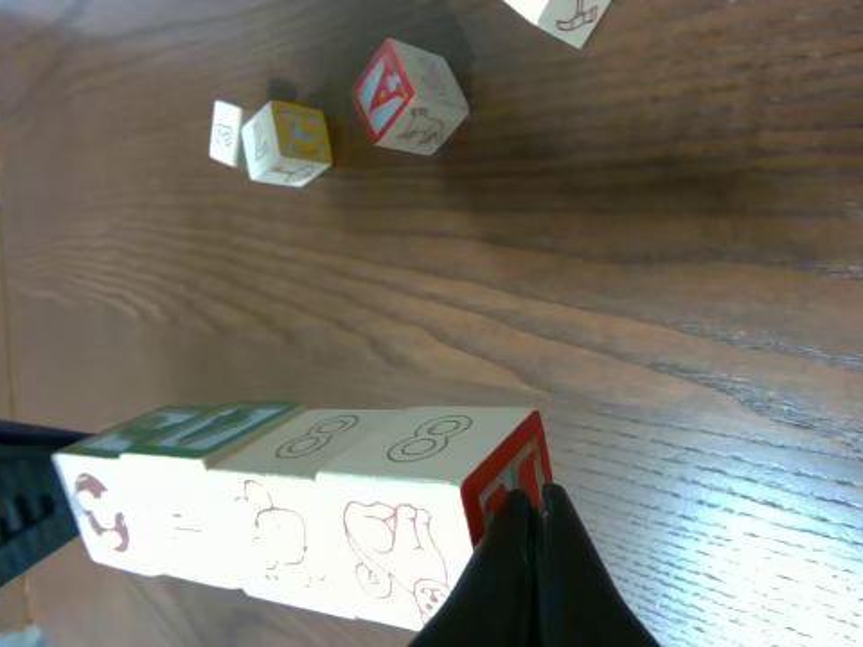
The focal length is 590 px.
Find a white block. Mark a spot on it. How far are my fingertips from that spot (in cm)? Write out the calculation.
Where the fingertips would meet: pixel (518, 535), depth ≈ 9.5 cm
White block: pixel (410, 101), depth ≈ 21.6 cm
Forward = object depth - fingertip depth = 21.6 - 9.5 = 12.1 cm
Right of the fingertips ≈ -4.0 cm
Down from the fingertips ≈ -11.6 cm
Straight-line distance = √(forward² + right² + down²) = √(12.1² + (-4.0)² + (-11.6)²) = 17.2 cm
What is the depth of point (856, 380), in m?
0.16
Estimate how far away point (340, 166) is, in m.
0.29
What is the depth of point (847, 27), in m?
0.15
